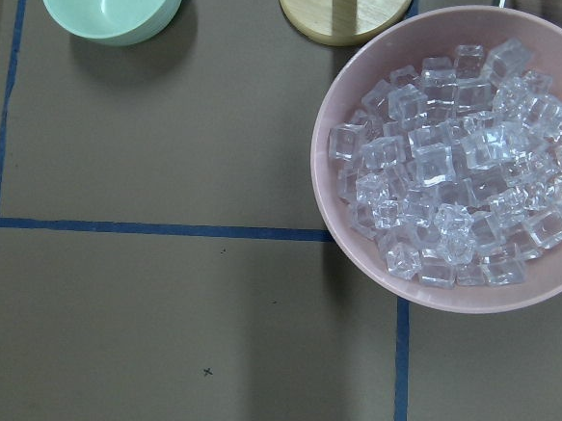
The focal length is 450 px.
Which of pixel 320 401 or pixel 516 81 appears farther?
pixel 320 401

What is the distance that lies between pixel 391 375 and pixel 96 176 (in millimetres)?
327

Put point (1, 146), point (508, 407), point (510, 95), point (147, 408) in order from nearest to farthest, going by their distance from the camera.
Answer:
point (510, 95) → point (508, 407) → point (147, 408) → point (1, 146)

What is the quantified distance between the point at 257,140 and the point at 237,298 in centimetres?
14.5

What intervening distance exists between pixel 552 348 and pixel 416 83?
0.234m

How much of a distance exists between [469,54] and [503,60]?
0.077 ft

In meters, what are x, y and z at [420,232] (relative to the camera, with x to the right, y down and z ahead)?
(0.100, 0.016, 0.318)

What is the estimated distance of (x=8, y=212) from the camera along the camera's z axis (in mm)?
452

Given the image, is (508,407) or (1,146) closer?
(508,407)

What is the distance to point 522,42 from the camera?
30.5cm

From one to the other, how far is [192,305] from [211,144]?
5.93 inches

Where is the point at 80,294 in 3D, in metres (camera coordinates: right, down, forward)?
(-0.190, 0.080, 0.427)

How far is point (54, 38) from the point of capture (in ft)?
1.532

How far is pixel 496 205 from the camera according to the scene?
310 millimetres

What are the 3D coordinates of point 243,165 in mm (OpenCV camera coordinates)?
(-35, -42, 412)

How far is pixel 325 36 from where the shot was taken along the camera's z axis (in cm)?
40.4

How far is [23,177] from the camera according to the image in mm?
453

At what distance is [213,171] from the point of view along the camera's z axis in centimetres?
41.7

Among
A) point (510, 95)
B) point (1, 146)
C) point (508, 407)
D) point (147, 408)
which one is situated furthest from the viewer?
point (1, 146)

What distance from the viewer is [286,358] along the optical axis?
1.261 feet

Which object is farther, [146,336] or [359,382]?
[146,336]

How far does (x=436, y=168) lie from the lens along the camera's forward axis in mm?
310

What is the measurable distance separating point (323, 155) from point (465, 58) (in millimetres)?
128
